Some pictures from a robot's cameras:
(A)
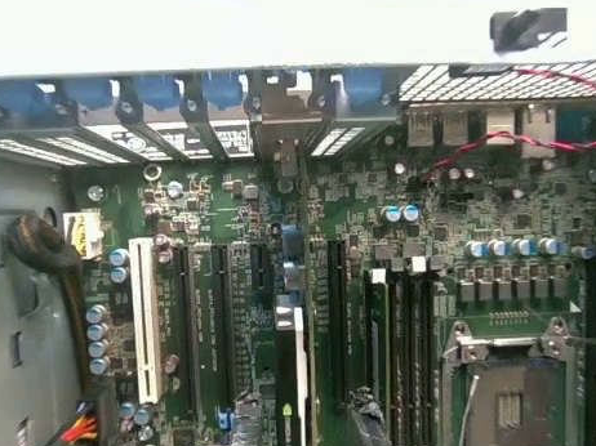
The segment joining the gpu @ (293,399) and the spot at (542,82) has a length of 162 mm.
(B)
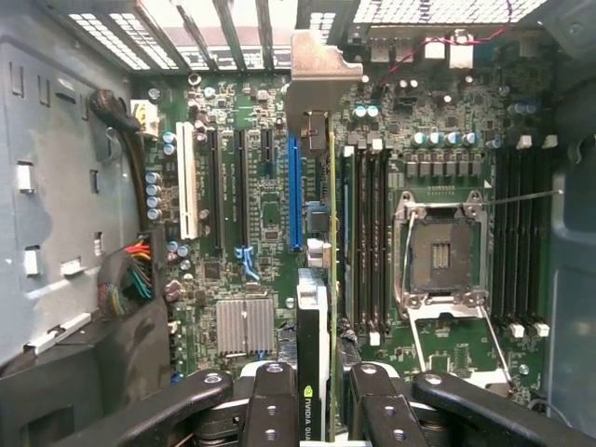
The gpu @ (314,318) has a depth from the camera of 125 mm.
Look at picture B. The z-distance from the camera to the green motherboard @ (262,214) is 287 mm.
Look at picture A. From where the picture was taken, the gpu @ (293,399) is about 201 mm away.
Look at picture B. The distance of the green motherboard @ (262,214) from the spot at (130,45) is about 141 mm.
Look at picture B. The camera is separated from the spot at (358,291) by 291 mm.
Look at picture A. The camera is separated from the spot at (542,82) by 209 mm.
